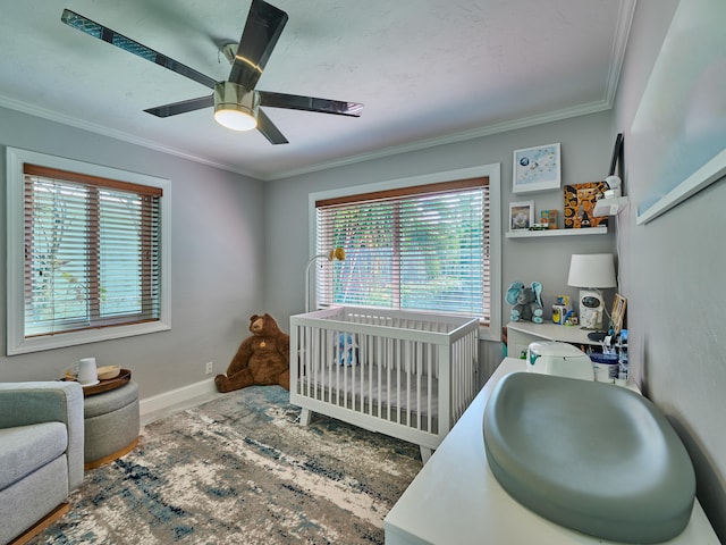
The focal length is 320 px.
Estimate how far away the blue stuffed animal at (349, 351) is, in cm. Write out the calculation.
Edges: (348, 332), (348, 366)
Actual span ≈ 25.2 cm
Apparent span = 366 - 332 = 34 px
Depth = focal length × actual span / apparent span = 320 × 25.2 / 34 = 237.2 cm
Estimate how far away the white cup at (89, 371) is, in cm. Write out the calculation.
Edges: (87, 357), (87, 385)
Actual span ≈ 18.4 cm
Apparent span = 385 - 357 = 28 px
Depth = focal length × actual span / apparent span = 320 × 18.4 / 28 = 210.3 cm
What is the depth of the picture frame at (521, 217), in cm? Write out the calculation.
Edges: (521, 201), (521, 229)
Actual span ≈ 21.3 cm
Apparent span = 229 - 201 = 28 px
Depth = focal length × actual span / apparent span = 320 × 21.3 / 28 = 243.4 cm
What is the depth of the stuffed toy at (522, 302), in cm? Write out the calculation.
Edges: (534, 281), (534, 323)
Actual span ≈ 29.7 cm
Apparent span = 323 - 281 = 42 px
Depth = focal length × actual span / apparent span = 320 × 29.7 / 42 = 226.3 cm
